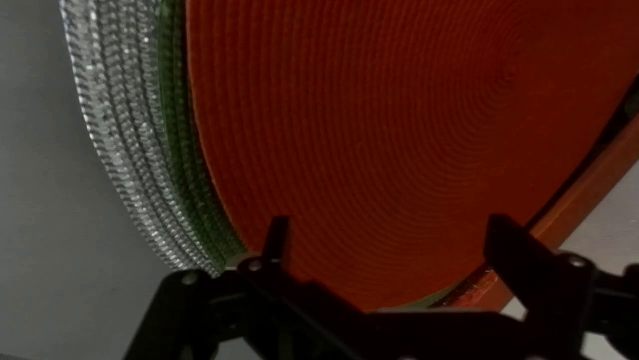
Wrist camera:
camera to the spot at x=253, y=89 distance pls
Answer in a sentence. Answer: It's about 14.0 centimetres away.
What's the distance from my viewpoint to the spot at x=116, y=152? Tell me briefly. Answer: Depth: 12.9 centimetres.
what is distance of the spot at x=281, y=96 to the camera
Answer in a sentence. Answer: The camera is 14.9 centimetres from the spot at x=281, y=96.
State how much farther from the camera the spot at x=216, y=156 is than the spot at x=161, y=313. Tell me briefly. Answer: By about 4.9 centimetres.
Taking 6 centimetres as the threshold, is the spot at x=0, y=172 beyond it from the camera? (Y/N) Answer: Y
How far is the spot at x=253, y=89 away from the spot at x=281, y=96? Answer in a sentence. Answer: It's about 1.3 centimetres.
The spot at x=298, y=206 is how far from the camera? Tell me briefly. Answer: 17.8 centimetres, roughly.
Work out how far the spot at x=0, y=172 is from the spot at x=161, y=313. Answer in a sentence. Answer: That's roughly 8.4 centimetres.
